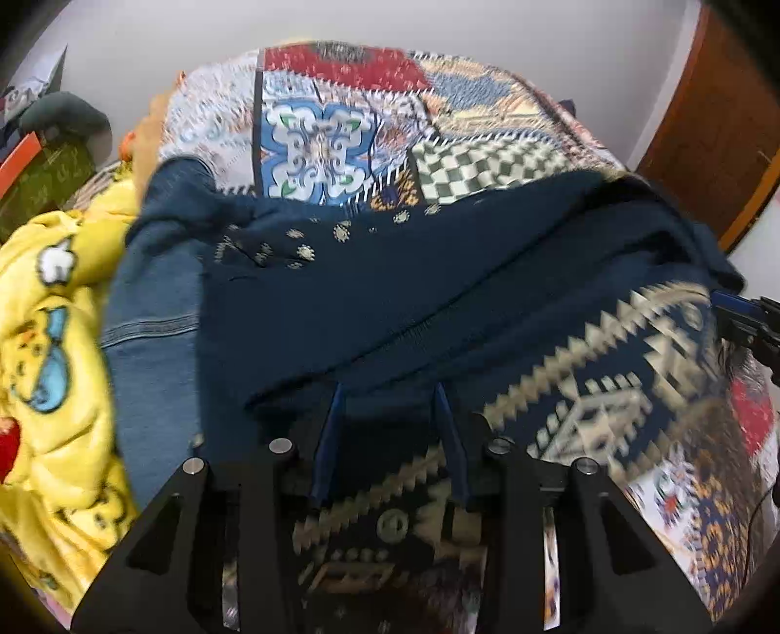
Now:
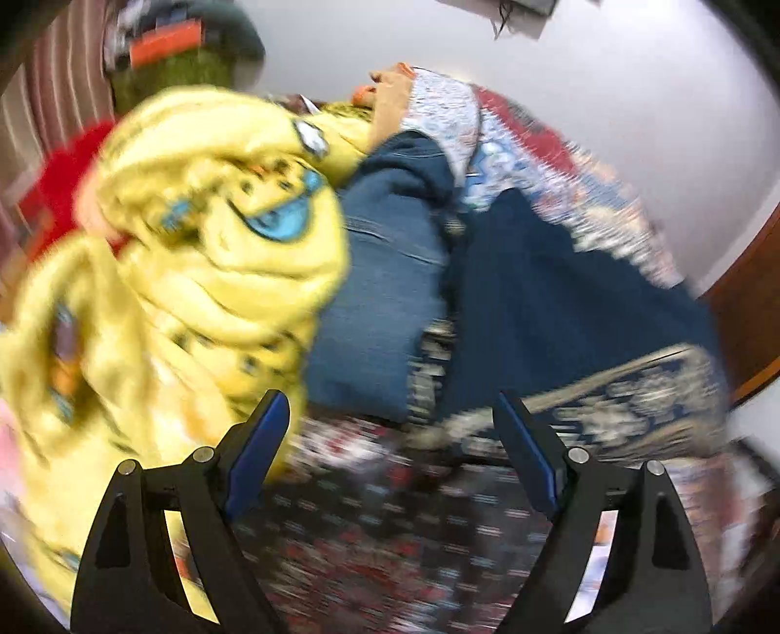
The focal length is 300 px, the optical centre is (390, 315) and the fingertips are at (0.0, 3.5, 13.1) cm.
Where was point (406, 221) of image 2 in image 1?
[169, 287]
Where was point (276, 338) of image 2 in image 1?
[98, 494]
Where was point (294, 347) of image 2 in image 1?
[114, 494]
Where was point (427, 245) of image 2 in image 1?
[195, 304]
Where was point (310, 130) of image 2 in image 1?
[54, 254]
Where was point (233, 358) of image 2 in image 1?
[89, 517]
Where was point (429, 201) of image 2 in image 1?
[199, 236]
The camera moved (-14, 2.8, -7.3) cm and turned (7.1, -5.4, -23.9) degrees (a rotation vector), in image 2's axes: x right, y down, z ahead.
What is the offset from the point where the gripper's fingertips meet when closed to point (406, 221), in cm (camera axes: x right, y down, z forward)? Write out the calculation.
Match in image 1: (169, 287)
Lens distortion: too large to triangulate
Depth by eye ≈ 25.9 cm
Right of the camera ≈ 1.4 cm
Down from the camera ≈ -8.4 cm
Offset = (right, down, depth) - fingertips = (1.4, -8.4, 25.9) - (0.0, 3.5, 13.1) = (1.4, -11.9, 12.8) cm
Between the fingers? no
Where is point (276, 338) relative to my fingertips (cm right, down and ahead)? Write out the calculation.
Match in image 1: (98, 494)
Lens distortion: too large to triangulate
Depth by eye ≈ 17.5 cm
Right of the camera ≈ -7.0 cm
Down from the camera ≈ 1.5 cm
Offset = (right, down, depth) - fingertips = (-7.0, 1.5, 17.5) - (0.0, 3.5, 13.1) = (-7.0, -2.0, 4.4) cm
Between the fingers? no
